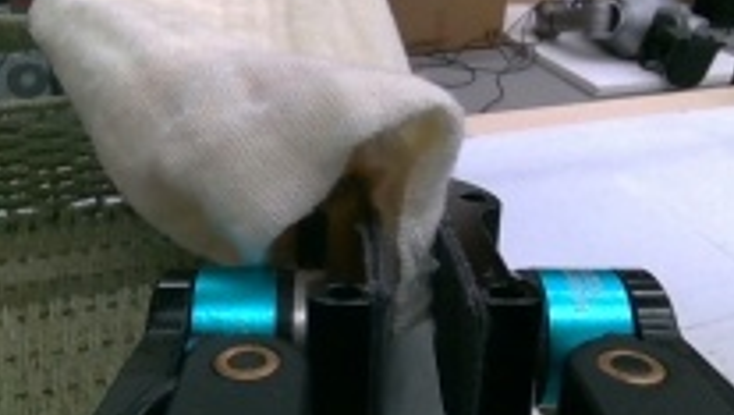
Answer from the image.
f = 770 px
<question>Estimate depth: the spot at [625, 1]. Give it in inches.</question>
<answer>104.4</answer>
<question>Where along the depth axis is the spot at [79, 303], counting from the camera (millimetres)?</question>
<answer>363</answer>
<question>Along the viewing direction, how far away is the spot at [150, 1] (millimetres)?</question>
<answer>137</answer>
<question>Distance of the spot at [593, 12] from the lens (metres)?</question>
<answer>2.660</answer>
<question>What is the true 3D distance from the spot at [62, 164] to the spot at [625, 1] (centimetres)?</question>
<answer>255.3</answer>
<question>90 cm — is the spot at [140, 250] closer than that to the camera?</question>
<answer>yes</answer>
